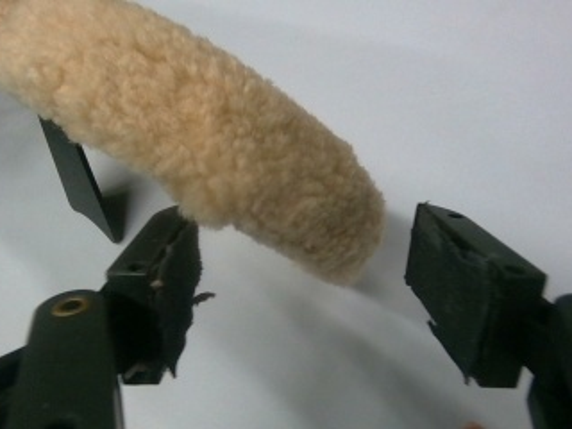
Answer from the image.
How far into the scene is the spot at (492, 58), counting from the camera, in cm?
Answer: Maybe 21.3 cm.
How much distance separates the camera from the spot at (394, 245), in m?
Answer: About 0.168 m from the camera.
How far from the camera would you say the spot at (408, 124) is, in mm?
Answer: About 201 mm from the camera.
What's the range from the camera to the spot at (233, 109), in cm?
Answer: I'd estimate 7.6 cm.
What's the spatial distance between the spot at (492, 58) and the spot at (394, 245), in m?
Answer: Around 0.125 m, point to point.
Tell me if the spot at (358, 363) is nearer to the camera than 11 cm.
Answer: No
